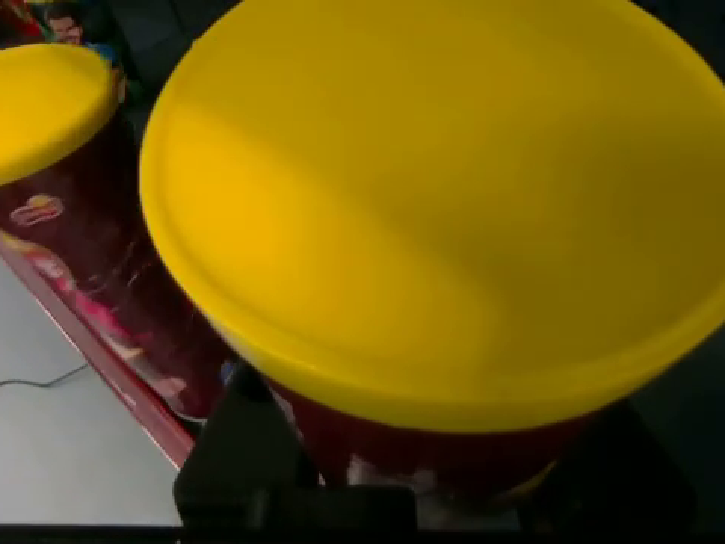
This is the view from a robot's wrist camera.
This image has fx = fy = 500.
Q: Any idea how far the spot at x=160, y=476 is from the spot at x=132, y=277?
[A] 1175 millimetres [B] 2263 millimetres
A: A
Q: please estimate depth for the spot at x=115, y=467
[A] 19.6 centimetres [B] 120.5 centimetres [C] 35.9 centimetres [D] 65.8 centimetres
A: B
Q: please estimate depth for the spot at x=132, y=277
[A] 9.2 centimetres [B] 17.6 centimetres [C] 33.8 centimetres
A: B
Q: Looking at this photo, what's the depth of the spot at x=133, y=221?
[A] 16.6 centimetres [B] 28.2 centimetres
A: A
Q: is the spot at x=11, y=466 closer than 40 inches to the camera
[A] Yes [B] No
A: B
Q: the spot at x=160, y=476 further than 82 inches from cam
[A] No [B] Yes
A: A
